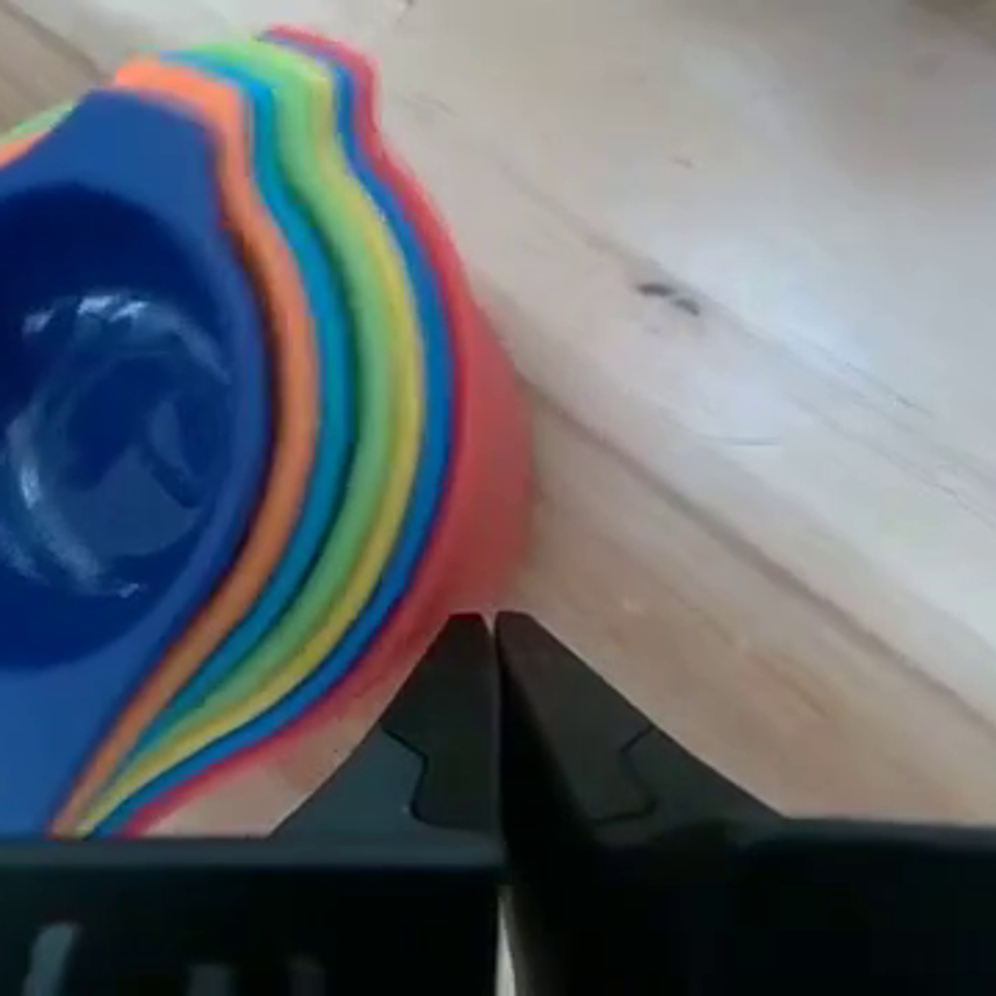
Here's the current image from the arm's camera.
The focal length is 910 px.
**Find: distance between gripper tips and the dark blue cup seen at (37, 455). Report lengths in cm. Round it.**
6

